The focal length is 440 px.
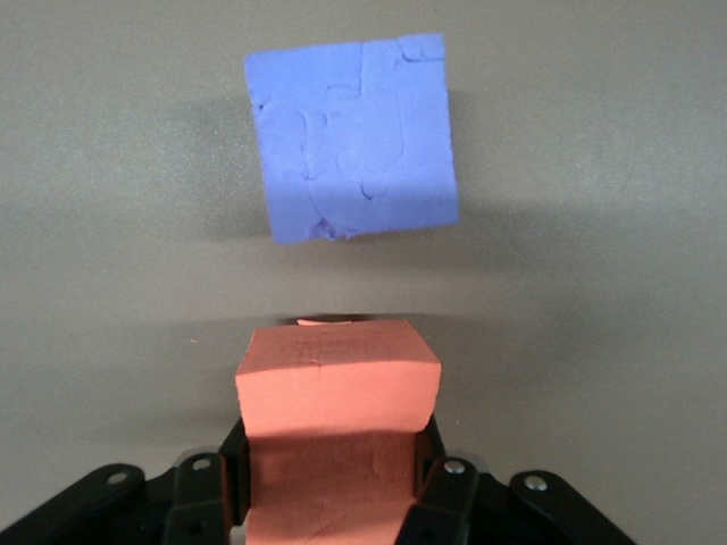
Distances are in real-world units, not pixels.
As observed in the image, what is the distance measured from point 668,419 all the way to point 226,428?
22.7 centimetres

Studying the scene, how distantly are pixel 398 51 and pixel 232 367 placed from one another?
153 millimetres

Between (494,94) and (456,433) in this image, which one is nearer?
(494,94)

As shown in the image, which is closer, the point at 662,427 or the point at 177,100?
the point at 177,100

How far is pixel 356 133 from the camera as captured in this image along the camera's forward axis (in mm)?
137

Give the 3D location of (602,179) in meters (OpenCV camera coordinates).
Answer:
(0.110, -0.046, 0.205)

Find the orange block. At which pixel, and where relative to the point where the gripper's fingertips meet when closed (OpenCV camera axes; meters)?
(339, 380), offset (0.002, -0.032, -0.035)

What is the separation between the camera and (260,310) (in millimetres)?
205

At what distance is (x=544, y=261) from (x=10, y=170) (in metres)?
0.24

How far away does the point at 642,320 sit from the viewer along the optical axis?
0.717 ft

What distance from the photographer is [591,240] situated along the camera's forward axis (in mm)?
209

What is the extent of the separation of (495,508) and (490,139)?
0.15m

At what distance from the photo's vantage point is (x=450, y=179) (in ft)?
0.47

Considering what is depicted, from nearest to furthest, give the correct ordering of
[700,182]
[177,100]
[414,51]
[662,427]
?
[414,51] → [177,100] → [700,182] → [662,427]

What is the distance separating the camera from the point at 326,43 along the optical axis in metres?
0.19

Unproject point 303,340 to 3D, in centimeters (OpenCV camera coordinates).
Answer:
(-2.3, 2.2, 15.8)

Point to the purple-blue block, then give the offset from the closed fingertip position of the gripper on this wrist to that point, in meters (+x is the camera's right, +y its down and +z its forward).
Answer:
[352, 135], offset (0.006, -0.107, -0.027)

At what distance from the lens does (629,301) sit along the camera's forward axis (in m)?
0.22

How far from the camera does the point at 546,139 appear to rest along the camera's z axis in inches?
7.86
